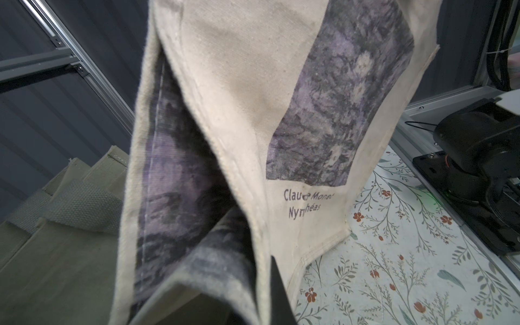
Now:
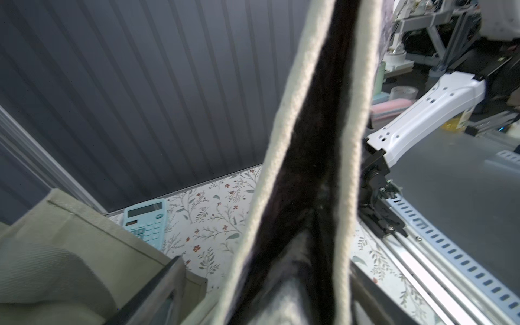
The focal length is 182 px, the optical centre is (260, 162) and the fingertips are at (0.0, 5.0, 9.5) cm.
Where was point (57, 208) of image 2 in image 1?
[114, 161]
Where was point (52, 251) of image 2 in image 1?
[103, 193]
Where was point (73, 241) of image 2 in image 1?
[127, 191]
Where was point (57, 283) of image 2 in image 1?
[109, 220]
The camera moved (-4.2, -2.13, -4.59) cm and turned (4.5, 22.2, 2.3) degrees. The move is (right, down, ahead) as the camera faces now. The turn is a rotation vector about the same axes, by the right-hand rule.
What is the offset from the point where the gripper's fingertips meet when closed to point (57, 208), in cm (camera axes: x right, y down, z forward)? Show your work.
Match in image 1: (114, 161)
Lens distortion: small
With the camera's turn undone = (114, 161) rotated by (-4.5, -22.2, -2.3) degrees = (-69, 191)
Parallax in x = -69 - 57 = -126 px
Pixels from centre = -69 - 260 = -329 px
Depth = (focal length * move right - pixels from centre * move ahead) / parallax = (182 * (-4.2) - (-329) * (-4.59)) / (-126) = (-764.4 - 1510.11) / (-126) = -2274.51 / (-126) = 18.1 cm
Right of the camera: about -20.2 cm
Down from the camera: about 4.3 cm
Offset = (right, down, depth) - fingertips = (-20.2, 4.3, 18.1) - (0.0, 5.0, 9.5) = (-20.2, -0.7, 8.6) cm
Between the fingers? no
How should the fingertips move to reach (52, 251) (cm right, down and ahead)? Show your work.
Match in image 1: (103, 193)
Lens distortion: small
With the camera's turn undone = (103, 193) rotated by (-4.5, -22.2, -2.3) degrees = (-103, 248)
Parallax in x = -103 - 52 = -155 px
Pixels from centre = -103 - 260 = -363 px
Depth = (focal length * move right - pixels from centre * move ahead) / parallax = (182 * (-4.2) - (-363) * (-4.59)) / (-155) = (-764.4 - 1666.17) / (-155) = -2430.57 / (-155) = 15.7 cm
Right of the camera: about -18.0 cm
Down from the camera: about 7.2 cm
Offset = (right, down, depth) - fingertips = (-18.0, 7.2, 15.7) - (0.0, 5.0, 9.5) = (-18.0, 2.2, 6.2) cm
Between the fingers? no
